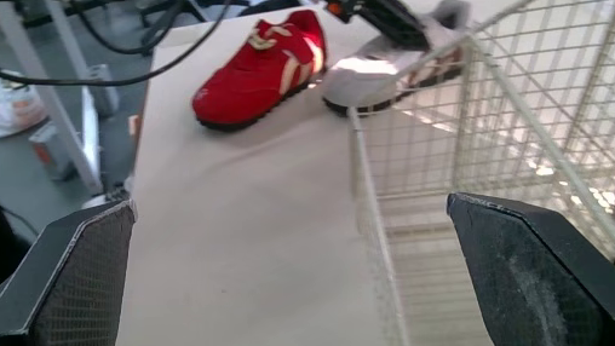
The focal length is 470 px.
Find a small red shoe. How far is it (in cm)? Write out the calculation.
Position in the image: (280, 59)
Edge pixels: (218, 128), (316, 16)
Size in the image = √((316 − 218)² + (128 − 16)²) = 149 px
Real size ≈ 15.0 cm
Distance = focal length × real size ÷ size in the image = 470 × 15.0 ÷ 149 = 47.3 cm
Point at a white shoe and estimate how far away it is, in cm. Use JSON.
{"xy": [355, 81], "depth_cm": 42.0}
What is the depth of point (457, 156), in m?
0.309
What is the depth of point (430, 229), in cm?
33.2
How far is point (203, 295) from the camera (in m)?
0.320
